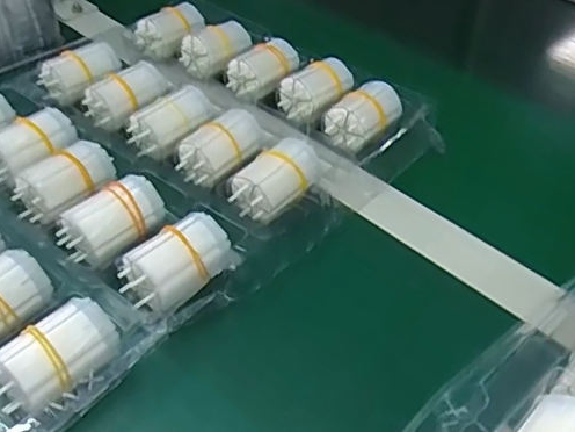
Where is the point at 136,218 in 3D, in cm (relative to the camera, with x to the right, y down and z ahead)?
(-9.2, 0.2, 39.2)

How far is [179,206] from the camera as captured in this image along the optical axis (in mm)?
409

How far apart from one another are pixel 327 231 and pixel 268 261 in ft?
0.194

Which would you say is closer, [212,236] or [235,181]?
[212,236]

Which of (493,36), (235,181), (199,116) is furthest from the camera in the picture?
(493,36)

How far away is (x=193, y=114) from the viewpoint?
1.525 ft

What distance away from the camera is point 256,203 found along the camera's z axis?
41.3cm

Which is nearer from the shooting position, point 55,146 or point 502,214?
point 55,146

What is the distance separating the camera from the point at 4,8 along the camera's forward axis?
1.735 ft

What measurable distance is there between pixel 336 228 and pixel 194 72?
0.196 meters

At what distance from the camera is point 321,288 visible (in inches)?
16.63

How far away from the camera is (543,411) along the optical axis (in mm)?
263

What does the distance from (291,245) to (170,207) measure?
3.15 inches

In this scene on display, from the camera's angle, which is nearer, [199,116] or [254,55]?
[199,116]

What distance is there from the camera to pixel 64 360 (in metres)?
0.315

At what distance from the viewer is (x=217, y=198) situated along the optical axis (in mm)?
434

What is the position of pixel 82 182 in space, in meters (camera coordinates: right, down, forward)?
(-0.131, -0.021, 0.411)

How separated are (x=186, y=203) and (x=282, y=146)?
77mm

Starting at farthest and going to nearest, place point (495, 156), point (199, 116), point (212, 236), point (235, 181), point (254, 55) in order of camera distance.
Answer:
point (495, 156) → point (254, 55) → point (199, 116) → point (235, 181) → point (212, 236)

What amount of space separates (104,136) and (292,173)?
0.153 m

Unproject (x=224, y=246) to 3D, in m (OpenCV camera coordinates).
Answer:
(-0.037, 0.018, 0.379)

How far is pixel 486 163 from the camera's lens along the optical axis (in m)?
1.445

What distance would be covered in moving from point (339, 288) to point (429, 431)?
0.151 meters
